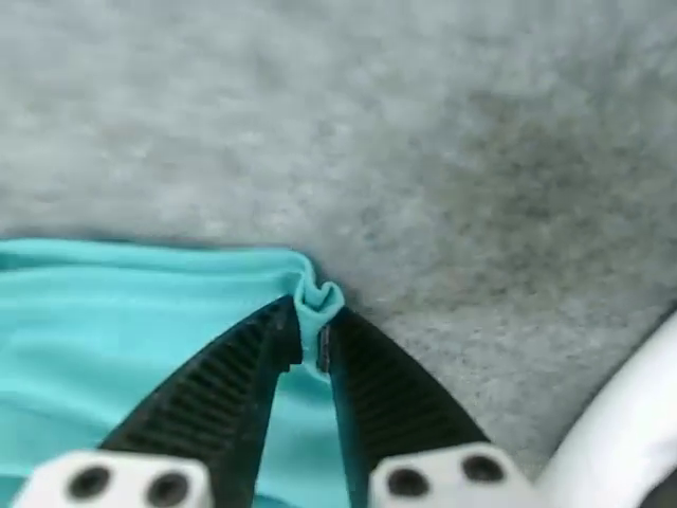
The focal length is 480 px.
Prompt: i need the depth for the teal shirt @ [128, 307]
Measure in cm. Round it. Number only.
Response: 12

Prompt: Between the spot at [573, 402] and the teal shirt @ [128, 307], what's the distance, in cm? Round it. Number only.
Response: 13

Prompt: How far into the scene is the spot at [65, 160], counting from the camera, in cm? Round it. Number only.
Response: 10

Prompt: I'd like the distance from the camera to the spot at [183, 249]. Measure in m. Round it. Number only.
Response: 0.11

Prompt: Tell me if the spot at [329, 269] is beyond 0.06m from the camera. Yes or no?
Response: Yes.

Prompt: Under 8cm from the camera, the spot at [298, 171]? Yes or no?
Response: No.

